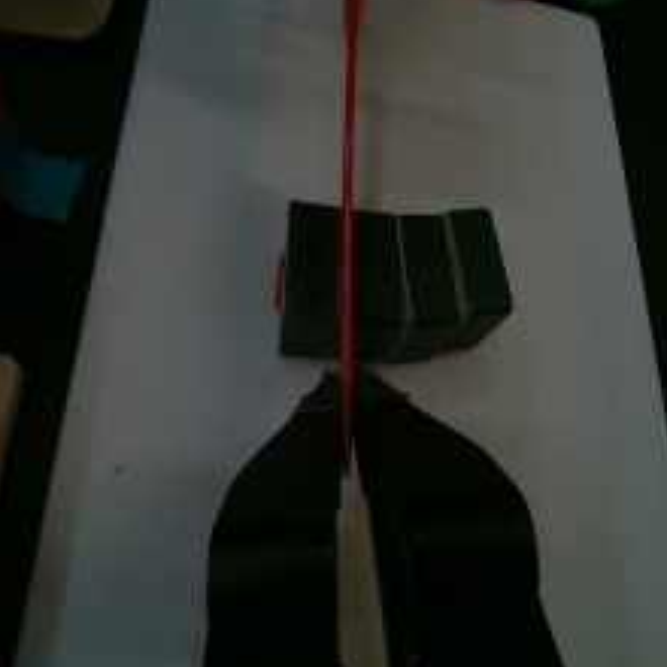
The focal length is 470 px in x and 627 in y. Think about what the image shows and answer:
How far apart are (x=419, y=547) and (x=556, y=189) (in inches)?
8.38

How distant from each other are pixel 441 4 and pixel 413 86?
0.05 metres

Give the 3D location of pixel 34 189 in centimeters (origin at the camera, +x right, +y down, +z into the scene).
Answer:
(-12.7, -4.6, 19.6)

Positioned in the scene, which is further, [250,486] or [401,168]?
[401,168]

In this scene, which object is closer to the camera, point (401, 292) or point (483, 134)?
point (401, 292)

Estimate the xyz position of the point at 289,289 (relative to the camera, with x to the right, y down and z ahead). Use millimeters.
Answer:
(-16, -12, 166)

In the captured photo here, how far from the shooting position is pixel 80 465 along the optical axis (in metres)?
0.17

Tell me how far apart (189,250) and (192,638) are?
112 mm

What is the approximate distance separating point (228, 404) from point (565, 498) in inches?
5.63

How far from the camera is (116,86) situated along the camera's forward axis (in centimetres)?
21.6

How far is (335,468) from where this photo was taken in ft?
0.29

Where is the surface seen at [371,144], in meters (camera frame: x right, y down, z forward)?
(0.019, -0.070, 0.228)

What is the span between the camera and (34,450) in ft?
0.56

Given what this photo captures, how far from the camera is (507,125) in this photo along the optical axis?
247 millimetres

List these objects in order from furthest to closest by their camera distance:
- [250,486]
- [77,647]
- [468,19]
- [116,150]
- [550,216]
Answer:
[468,19] → [550,216] → [116,150] → [77,647] → [250,486]

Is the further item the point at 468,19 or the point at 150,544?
the point at 468,19

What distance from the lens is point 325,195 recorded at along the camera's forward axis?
0.711 feet

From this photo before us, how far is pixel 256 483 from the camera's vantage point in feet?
0.27

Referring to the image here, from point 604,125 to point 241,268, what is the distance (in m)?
0.21

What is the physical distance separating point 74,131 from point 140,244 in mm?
54

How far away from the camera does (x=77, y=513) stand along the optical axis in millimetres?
165

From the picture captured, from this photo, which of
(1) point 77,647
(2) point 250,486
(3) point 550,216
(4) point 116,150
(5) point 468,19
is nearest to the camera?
(2) point 250,486

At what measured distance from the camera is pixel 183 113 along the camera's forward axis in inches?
8.51
